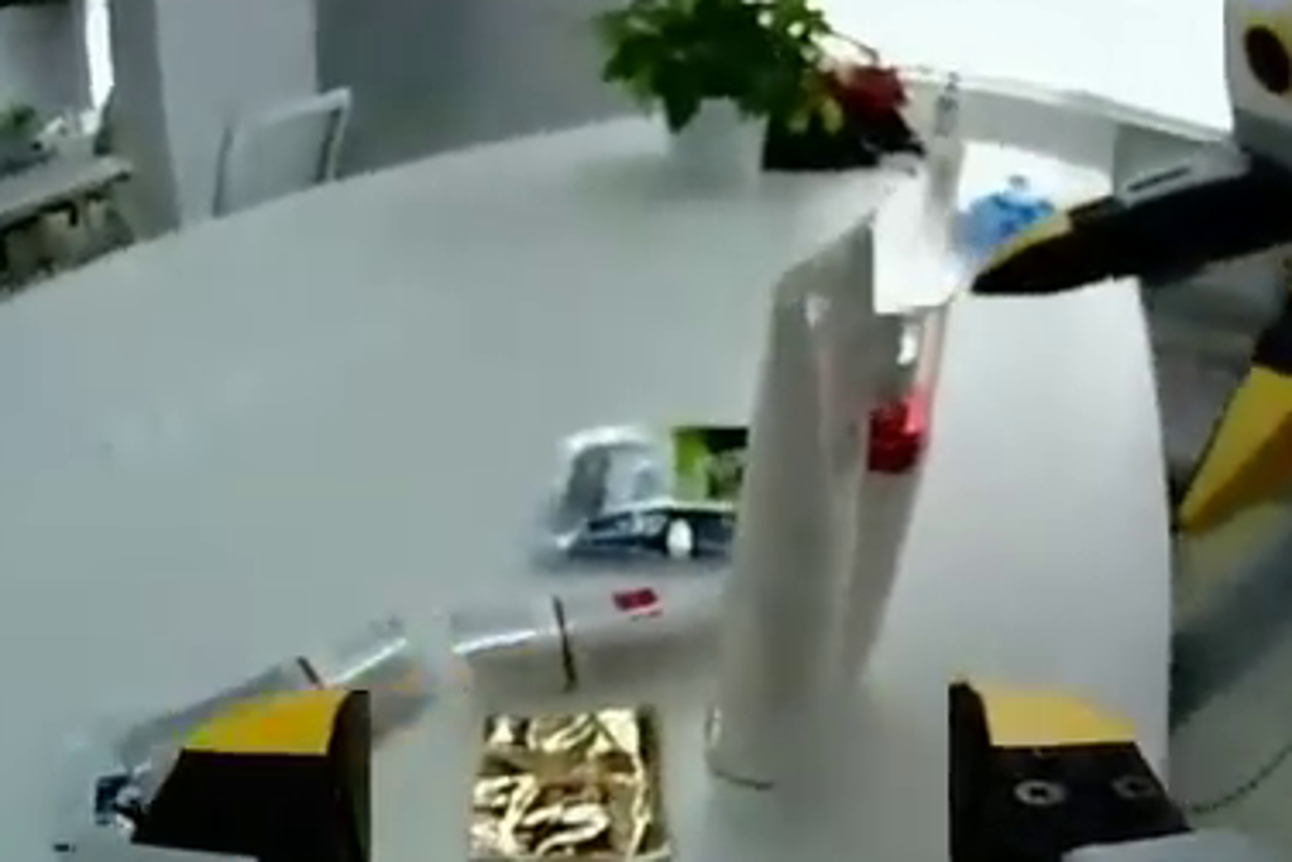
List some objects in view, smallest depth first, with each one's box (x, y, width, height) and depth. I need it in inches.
white tube: [708, 220, 165, 566]; 5.7 in
red object: [866, 388, 62, 86]; 7.1 in
clear plastic packet: [543, 422, 203, 145]; 14.1 in
blue object: [959, 175, 96, 89]; 28.9 in
white chair: [213, 89, 137, 127]; 41.7 in
red object: [832, 65, 75, 52]; 51.6 in

